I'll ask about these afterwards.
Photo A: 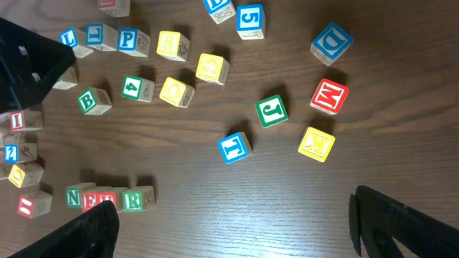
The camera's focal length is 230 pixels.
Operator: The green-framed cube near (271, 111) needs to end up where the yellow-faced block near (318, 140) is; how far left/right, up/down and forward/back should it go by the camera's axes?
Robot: right: 0.048 metres, down: 0.033 metres, back: 0.014 metres
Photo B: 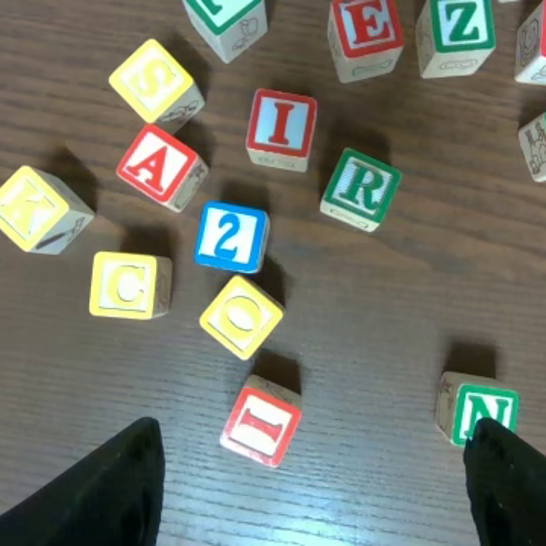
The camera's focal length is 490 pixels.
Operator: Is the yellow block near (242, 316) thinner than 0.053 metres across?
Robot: yes
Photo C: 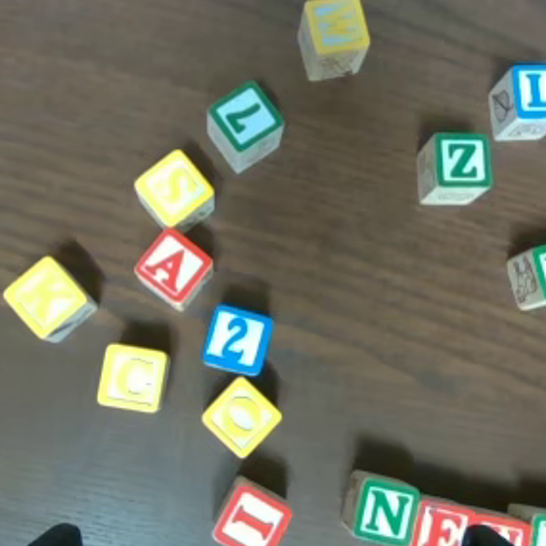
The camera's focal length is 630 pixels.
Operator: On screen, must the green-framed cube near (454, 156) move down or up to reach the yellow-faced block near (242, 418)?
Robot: down
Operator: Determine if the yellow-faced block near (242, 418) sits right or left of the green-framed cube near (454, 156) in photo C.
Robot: left
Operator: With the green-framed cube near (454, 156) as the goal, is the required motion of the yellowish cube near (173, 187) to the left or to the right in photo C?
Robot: right
